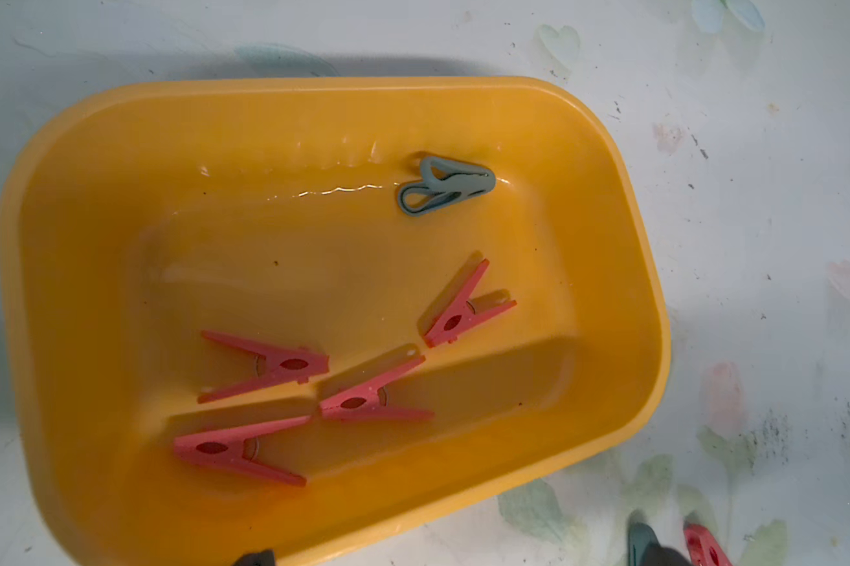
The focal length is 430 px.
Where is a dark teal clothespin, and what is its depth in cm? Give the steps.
Position in the image: (468, 181)
Endpoints: (397, 193), (481, 167)
Span in pixels = √((481 - 397)² + (193 - 167)²) = 88 px
True span ≈ 4.8 cm
Depth = focal length · true span / span in pixels = 430 · 4.8 / 88 = 23.5 cm
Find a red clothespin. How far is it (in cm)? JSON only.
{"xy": [710, 555], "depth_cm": 26.4}
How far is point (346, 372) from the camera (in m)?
0.217
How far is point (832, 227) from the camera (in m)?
0.373
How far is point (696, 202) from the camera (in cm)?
32.3
